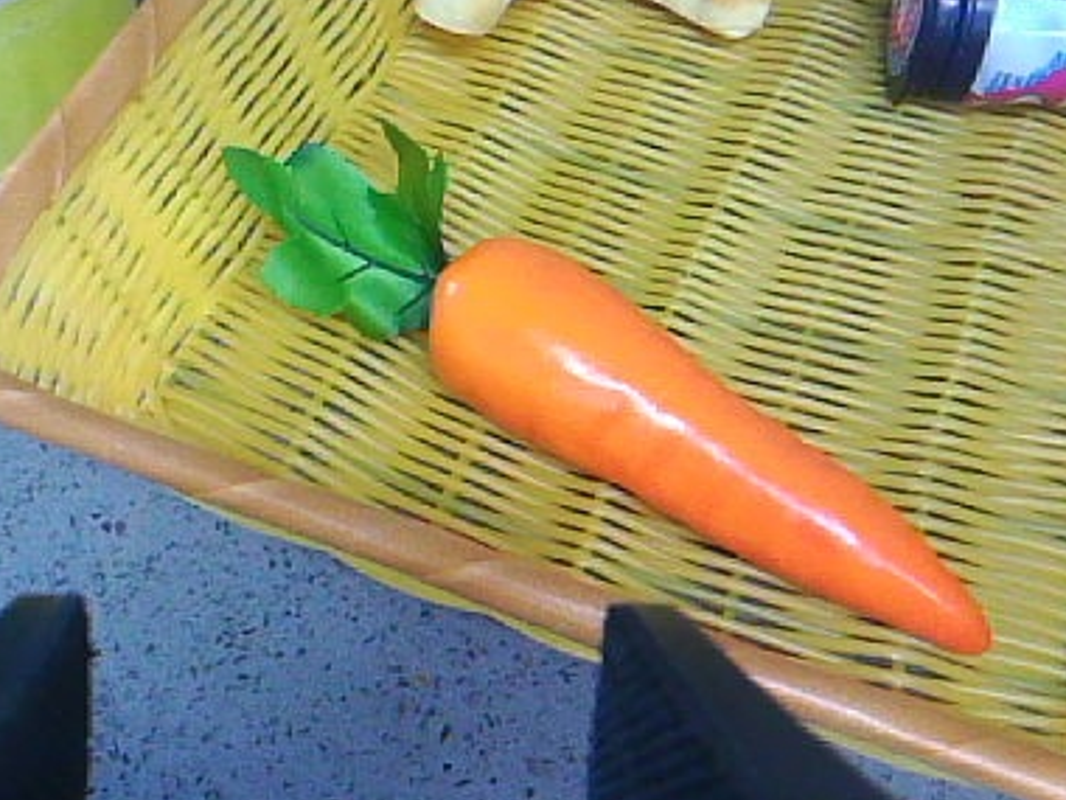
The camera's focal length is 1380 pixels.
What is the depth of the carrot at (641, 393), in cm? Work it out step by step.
Actual span ≈ 18.8 cm
Endpoints: (235, 150), (964, 586)
Span in pixels = √((964 - 235)² + (586 - 150)²) = 849 px
Distance from the camera = focal length × actual span / span in pixels = 1380 × 18.8 / 849 = 30.6 cm
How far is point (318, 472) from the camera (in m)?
0.326
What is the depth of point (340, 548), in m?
0.246
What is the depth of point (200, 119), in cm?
33.8
